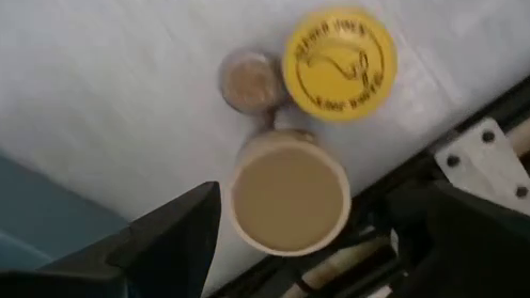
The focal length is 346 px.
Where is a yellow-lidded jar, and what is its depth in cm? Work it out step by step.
Pixel: (339, 62)
Opposite edges: (339, 7), (339, 121)
Apparent size = 121 - 7 = 114 px
Real size ≈ 4.7 cm
Depth = focal length * real size / apparent size = 346 * 4.7 / 114 = 14.3 cm
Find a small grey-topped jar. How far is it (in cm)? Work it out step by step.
Pixel: (251, 80)
Opposite edges: (253, 50), (253, 113)
Apparent size = 113 - 50 = 63 px
Real size ≈ 3.6 cm
Depth = focal length * real size / apparent size = 346 * 3.6 / 63 = 19.8 cm
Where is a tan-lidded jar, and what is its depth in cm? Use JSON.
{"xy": [289, 193], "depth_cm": 16.5}
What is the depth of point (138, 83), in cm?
25.1
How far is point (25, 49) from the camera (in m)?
0.24
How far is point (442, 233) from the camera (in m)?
0.10
